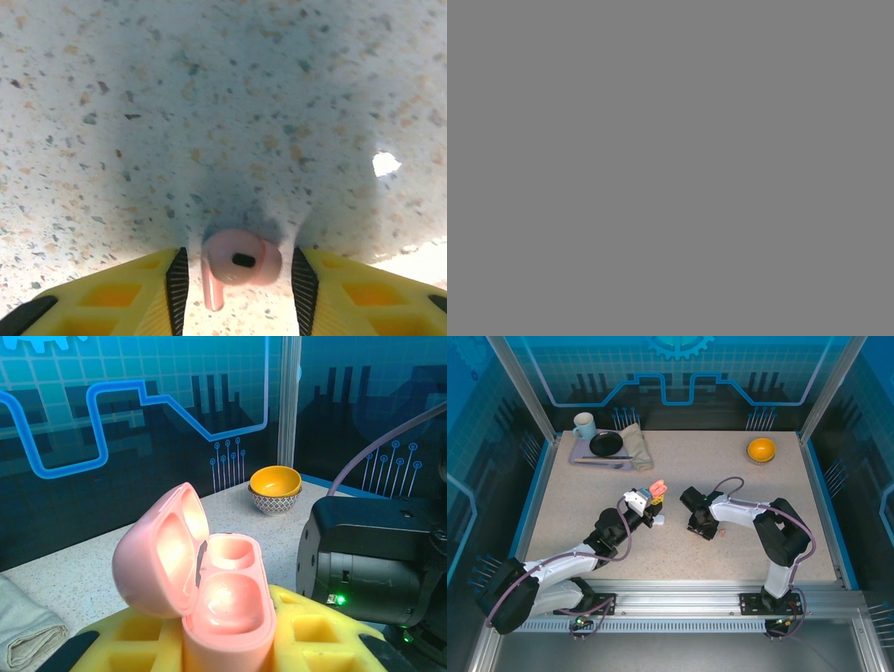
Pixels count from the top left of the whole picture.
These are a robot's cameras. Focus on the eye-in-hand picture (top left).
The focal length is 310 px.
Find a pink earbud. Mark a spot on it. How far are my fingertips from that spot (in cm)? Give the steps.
Where the fingertips would meet: pixel (240, 264), depth ≈ 9.3 cm
Pink earbud: pixel (236, 261), depth ≈ 8.5 cm
Ahead = object depth - fingertip depth = 8.5 - 9.3 = -0.8 cm
Right of the fingertips ≈ -0.1 cm
Down from the fingertips ≈ -0.4 cm
Straight-line distance = sqrt(ahead^2 + right^2 + down^2) = sqrt((-0.8)^2 + (-0.1)^2 + (-0.4)^2) = 0.9 cm
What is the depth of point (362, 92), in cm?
7.2
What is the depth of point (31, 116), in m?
0.084
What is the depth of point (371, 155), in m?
0.078
